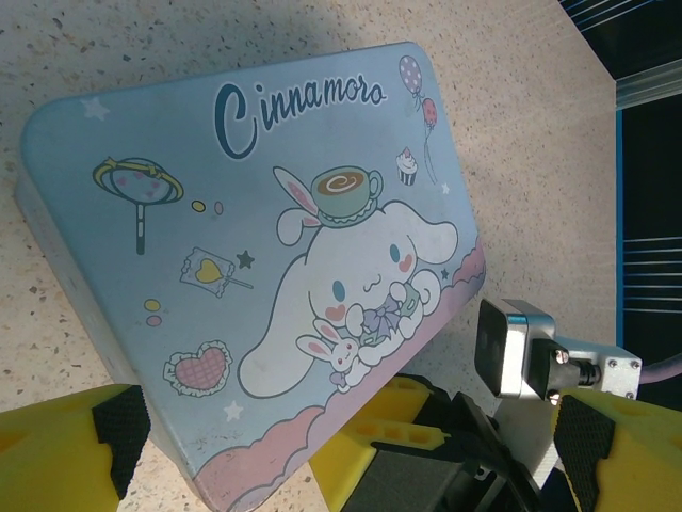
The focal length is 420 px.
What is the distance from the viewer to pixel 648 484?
0.066m

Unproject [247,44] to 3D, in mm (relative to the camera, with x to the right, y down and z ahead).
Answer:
(-50, -113, 220)

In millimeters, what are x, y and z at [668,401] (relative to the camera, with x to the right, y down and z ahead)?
(472, 210, 591)

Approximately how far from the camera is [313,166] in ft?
0.491

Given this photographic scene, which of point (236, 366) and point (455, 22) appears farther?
point (455, 22)

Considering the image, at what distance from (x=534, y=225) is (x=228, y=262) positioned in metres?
0.394

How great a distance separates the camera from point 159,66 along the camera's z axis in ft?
0.621

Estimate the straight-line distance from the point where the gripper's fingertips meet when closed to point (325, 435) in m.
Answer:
0.063

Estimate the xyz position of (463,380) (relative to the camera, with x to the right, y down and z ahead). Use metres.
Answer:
(0.099, 0.101, 0.335)

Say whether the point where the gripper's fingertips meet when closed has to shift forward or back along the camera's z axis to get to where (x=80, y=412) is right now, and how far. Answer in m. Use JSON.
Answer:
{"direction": "back", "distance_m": 0.018}

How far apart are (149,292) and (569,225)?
0.514 metres

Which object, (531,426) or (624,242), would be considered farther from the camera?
(624,242)

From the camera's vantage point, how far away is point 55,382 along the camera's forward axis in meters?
0.157

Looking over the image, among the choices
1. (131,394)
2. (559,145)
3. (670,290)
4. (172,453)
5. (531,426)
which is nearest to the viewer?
(131,394)

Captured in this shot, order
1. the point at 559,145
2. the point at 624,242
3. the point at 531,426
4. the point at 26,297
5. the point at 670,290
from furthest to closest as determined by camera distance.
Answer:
the point at 624,242 → the point at 670,290 → the point at 559,145 → the point at 531,426 → the point at 26,297

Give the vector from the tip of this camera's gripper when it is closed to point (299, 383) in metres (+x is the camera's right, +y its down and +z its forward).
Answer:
(-0.015, 0.009, 0.048)

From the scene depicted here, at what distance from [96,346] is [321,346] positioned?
0.090 m

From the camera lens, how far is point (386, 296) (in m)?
0.171

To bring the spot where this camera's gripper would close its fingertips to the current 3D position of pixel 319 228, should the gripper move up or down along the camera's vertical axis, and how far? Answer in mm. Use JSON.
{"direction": "up", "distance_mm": 44}

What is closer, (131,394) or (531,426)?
(131,394)

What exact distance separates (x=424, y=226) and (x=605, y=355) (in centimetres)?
9.5

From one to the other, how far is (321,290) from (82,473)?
90 millimetres

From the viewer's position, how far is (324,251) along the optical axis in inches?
5.94

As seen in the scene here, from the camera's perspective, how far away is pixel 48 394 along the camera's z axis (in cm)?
15.6

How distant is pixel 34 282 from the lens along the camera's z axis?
0.508 ft

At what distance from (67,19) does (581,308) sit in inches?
22.05

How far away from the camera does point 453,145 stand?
0.209m
